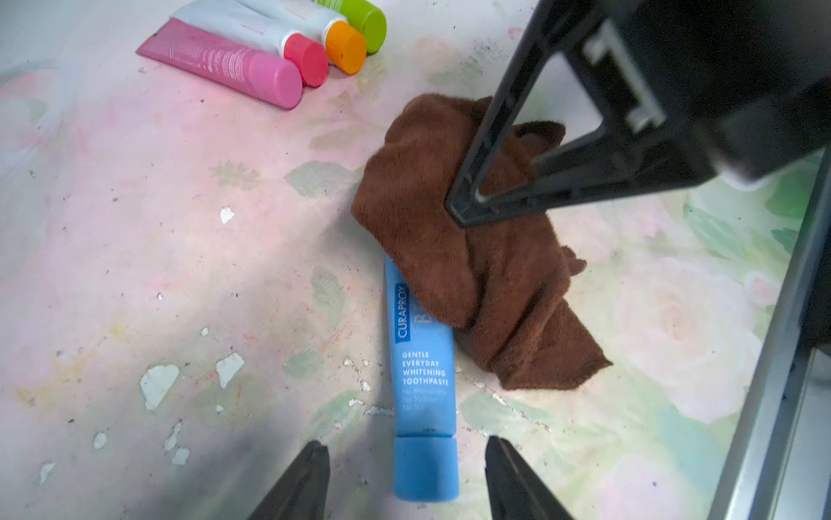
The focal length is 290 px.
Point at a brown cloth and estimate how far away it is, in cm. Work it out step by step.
Location: (489, 275)
Edge pixels: (398, 117), (557, 388)
Size in pixels = √((557 - 398)² + (388 - 117)²) = 314 px
Physical size ≈ 15.2 cm
Distance from the camera = focal length · physical size / size in pixels = 290 · 15.2 / 314 = 14.0 cm
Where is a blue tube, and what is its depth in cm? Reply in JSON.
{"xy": [425, 456], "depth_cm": 12.2}
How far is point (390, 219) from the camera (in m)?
0.131
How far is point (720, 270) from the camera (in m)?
0.191
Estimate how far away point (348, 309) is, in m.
0.167
